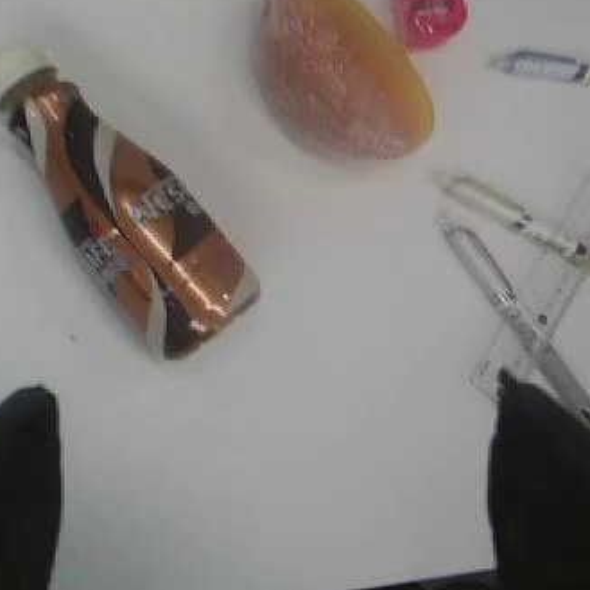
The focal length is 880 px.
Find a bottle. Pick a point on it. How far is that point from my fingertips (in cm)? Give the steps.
Where the fingertips would meet: at (278, 447), depth ≈ 12.0 cm
Bottle: at (128, 221), depth ≈ 38.0 cm
Forward = object depth - fingertip depth = 38.0 - 12.0 = 26.0 cm
Right of the fingertips ≈ -6.0 cm
Down from the fingertips ≈ -2.9 cm
Straight-line distance = √(forward² + right² + down²) = √(26.0² + (-6.0)² + (-2.9)²) = 26.8 cm
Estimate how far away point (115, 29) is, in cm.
46.0
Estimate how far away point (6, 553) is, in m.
0.097
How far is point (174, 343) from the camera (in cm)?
38.4
